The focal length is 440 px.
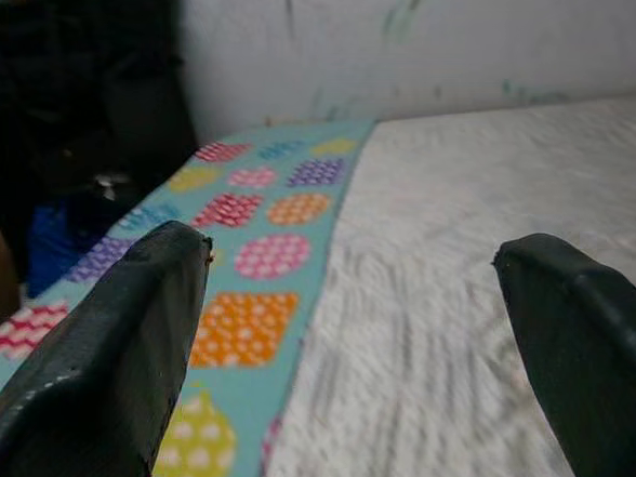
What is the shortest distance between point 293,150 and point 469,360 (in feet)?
2.615

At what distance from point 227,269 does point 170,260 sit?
645 mm

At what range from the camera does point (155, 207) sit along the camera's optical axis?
96.4 cm

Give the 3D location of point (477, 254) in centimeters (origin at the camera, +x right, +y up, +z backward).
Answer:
(22.8, -2.3, -62.9)

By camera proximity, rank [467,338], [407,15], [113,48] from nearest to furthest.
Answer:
[467,338]
[113,48]
[407,15]

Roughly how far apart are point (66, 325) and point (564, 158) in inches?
37.89

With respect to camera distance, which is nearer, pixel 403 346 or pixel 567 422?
pixel 567 422

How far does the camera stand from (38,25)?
0.983 m

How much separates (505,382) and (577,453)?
398 mm

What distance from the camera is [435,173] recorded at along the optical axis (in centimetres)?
89.6

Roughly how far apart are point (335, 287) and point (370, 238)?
0.135 metres

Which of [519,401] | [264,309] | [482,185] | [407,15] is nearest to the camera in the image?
[519,401]

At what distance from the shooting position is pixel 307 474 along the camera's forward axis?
38.9 centimetres

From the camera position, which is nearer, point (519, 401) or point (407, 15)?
point (519, 401)

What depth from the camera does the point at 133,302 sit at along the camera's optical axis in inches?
2.58

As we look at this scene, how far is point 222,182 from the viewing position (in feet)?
3.375

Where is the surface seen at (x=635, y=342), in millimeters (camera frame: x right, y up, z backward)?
(44, -15, -62)

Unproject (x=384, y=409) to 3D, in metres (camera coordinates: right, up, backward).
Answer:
(0.065, -0.167, -0.433)

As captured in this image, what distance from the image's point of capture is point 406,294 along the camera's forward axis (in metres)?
0.580

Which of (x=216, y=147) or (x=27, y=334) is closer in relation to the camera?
(x=27, y=334)

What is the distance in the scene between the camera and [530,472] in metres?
0.357

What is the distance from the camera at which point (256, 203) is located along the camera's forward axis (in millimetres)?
906

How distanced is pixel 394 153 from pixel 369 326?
594 millimetres
